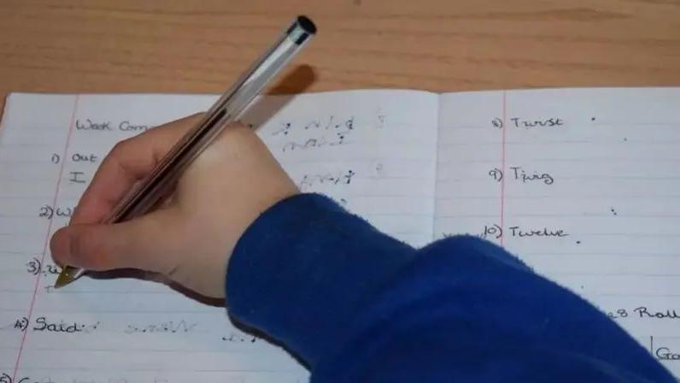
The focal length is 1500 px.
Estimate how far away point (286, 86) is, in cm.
63.7
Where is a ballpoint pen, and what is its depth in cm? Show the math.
Position in the image: (206, 129)
Endpoints: (55, 285), (311, 21)
Span in the image = √((311 − 55)² + (285 − 21)²) = 368 px
Actual span ≈ 13.8 cm
Distance = focal length × actual span ÷ span in the image = 1500 × 13.8 ÷ 368 = 56.2 cm
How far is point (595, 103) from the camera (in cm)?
61.9
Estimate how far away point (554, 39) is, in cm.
63.6
